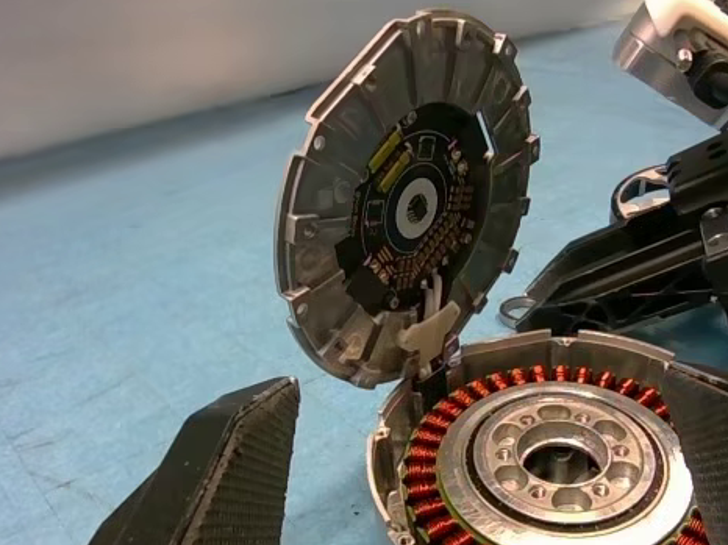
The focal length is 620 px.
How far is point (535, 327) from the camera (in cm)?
20.2
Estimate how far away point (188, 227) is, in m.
0.331
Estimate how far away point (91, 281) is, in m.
0.287
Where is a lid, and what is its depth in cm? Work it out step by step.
Position in the image: (405, 202)
Edge pixels: (362, 386), (446, 11)
Size in pixels = √((446 - 362)² + (386 - 11)²) = 384 px
Physical size ≈ 8.0 cm
Depth = focal length · physical size / size in pixels = 620 · 8.0 / 384 = 12.9 cm
